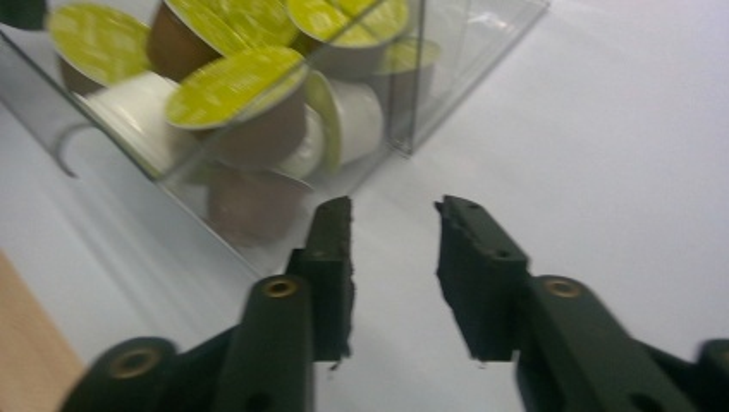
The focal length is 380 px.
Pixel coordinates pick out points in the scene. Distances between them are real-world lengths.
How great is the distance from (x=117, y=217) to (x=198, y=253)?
0.059 metres

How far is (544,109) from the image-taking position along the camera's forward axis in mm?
238

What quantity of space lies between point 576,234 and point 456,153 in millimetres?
78

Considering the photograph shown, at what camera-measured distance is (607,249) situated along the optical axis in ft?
0.614

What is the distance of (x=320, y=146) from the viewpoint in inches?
7.35

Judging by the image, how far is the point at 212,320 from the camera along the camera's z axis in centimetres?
17.8

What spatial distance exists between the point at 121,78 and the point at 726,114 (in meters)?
0.335

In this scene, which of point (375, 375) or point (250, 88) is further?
point (375, 375)

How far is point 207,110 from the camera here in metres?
0.123

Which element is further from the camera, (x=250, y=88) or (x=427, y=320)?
(x=427, y=320)

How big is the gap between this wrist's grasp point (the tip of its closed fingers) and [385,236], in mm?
85

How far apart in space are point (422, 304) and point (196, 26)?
0.513 ft

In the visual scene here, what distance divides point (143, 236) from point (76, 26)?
0.105 metres

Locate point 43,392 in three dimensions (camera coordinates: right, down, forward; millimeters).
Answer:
(-146, 86, 170)

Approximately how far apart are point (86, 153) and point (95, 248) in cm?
7.5

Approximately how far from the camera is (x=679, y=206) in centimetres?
19.7

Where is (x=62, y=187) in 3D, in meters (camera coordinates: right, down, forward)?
(-0.184, -0.011, 0.226)

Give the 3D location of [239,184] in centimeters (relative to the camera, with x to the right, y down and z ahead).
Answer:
(-5.2, -0.9, 15.8)

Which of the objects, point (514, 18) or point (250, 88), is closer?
point (250, 88)

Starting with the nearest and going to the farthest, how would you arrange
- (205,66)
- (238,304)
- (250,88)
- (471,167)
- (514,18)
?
(250,88), (205,66), (238,304), (471,167), (514,18)

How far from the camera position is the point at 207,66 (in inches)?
6.09

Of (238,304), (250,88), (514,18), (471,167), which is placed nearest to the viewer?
(250,88)

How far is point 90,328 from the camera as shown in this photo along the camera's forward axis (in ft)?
0.590

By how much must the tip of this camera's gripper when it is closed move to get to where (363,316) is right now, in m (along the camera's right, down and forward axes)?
(-0.009, 0.046, 0.064)

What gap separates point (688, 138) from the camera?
220 millimetres

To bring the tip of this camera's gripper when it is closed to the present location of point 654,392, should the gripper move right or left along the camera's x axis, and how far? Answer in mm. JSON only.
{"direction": "right", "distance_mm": 27}

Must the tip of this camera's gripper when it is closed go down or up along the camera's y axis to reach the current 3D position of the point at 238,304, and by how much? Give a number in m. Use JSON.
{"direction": "down", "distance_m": 0.042}
